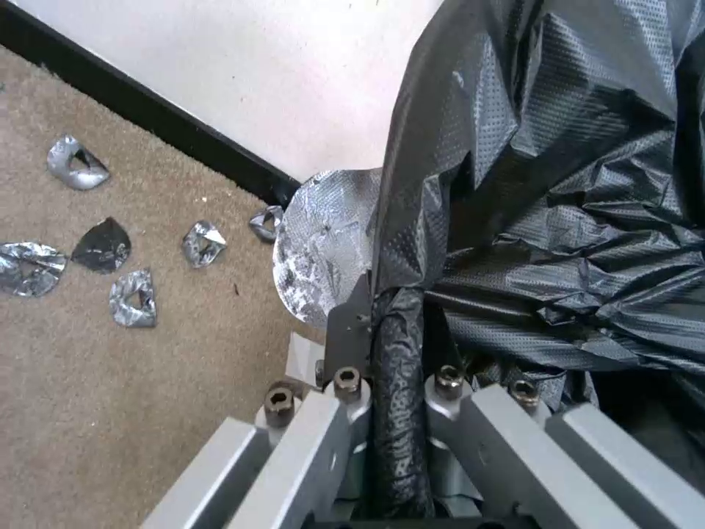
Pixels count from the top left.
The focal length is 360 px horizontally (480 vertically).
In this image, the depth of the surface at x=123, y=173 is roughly 48 centimeters.
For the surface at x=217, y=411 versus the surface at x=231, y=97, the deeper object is the surface at x=231, y=97.
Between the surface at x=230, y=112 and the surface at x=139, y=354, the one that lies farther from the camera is the surface at x=230, y=112.
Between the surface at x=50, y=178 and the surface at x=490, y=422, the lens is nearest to the surface at x=490, y=422.
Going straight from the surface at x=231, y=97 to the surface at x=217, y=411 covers 32 centimeters.
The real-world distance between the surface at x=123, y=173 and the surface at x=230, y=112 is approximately 16 centimeters.
